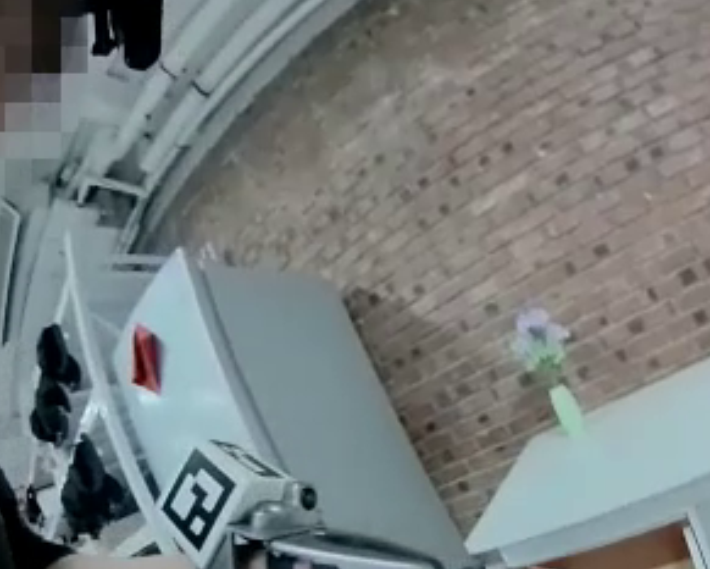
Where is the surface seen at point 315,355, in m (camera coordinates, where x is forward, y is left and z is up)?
(1.100, 0.117, -0.201)

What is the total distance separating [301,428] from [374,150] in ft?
3.344

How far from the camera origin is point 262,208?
1.757 meters

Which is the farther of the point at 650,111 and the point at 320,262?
the point at 320,262

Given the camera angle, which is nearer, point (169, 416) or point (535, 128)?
point (169, 416)

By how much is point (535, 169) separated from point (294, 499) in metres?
1.141

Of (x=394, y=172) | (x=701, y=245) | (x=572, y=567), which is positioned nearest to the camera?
(x=572, y=567)

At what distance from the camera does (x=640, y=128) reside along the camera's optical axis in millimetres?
891

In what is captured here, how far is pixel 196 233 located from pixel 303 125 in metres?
0.821

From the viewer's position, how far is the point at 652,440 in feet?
1.521

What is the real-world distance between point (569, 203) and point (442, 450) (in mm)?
926

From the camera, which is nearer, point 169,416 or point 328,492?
point 328,492

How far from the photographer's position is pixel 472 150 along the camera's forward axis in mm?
1200

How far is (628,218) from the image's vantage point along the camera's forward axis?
2.920 ft

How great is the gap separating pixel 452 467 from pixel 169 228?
2015mm

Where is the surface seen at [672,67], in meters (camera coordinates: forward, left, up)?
(0.843, -0.892, 0.765)

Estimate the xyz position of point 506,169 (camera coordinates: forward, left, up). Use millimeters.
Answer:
(1126, -456, 386)

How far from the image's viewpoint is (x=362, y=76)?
1504 mm

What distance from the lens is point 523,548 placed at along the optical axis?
43.2 cm

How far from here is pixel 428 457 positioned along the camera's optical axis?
1.203 metres

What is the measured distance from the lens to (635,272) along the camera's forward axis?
0.862m

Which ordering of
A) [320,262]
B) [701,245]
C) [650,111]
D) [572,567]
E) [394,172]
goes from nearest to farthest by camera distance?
1. [572,567]
2. [701,245]
3. [650,111]
4. [394,172]
5. [320,262]

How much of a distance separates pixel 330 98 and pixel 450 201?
29.11 inches
